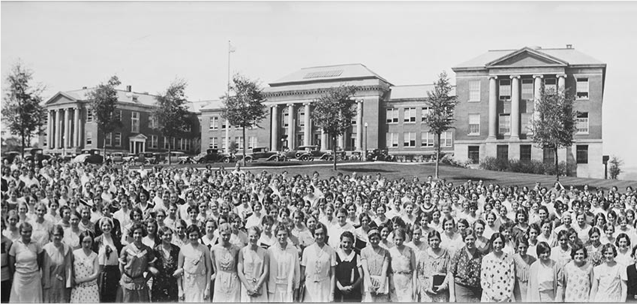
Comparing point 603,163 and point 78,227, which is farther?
point 603,163

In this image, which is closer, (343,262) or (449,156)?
(343,262)

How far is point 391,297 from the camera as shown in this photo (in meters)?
10.6

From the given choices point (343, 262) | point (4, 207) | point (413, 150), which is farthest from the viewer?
point (413, 150)

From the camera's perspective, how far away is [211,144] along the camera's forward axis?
6369cm

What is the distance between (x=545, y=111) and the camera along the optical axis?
35.8 meters

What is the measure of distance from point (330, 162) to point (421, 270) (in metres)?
31.8

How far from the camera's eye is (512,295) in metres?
10.4

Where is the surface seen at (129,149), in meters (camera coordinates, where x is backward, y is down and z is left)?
(-46.53, -0.26, 14.50)

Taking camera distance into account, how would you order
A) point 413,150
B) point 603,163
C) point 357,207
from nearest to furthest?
point 357,207
point 603,163
point 413,150

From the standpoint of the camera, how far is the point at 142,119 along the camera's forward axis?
4269 centimetres

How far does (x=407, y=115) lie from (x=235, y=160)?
22.0 m

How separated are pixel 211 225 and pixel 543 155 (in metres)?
45.9

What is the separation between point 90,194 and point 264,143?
51.0m

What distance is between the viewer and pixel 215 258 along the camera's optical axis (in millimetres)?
10500

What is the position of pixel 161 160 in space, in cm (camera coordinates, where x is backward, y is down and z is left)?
(-4281, 56, 1107)

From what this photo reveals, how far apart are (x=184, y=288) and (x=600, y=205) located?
11.9 meters

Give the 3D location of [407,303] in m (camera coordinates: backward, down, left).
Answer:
(-10.55, 2.62, -1.55)

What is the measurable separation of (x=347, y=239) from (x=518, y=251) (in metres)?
3.17

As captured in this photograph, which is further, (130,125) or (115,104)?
(130,125)

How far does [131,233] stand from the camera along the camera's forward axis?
1040 centimetres

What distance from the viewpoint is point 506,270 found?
10.3 m

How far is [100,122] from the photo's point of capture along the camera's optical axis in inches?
1385
